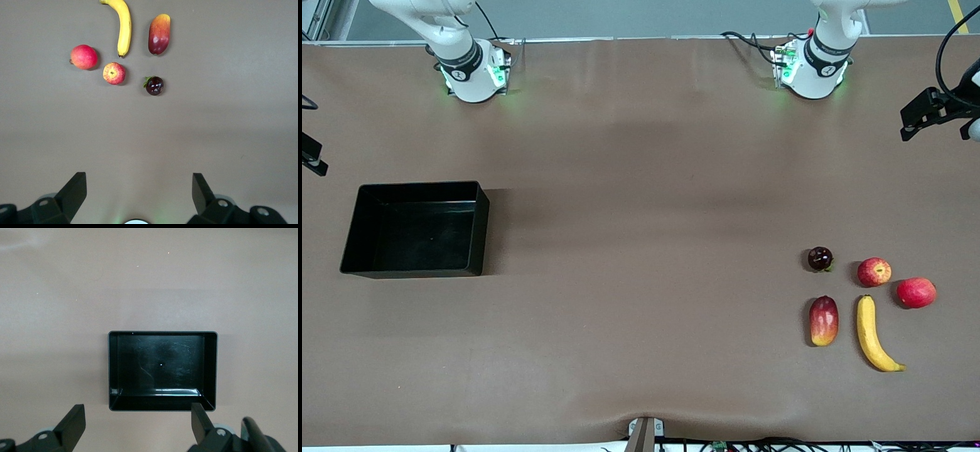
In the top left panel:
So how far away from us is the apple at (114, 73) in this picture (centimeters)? Approximately 55.4 cm
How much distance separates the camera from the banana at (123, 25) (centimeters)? Approximately 55.3 cm
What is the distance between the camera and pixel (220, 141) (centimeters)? Approximately 64.5 cm
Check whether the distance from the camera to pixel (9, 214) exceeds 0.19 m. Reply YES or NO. NO
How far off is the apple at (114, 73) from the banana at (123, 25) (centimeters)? Approximately 14.8 cm
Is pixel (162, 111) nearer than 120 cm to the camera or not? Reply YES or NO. YES
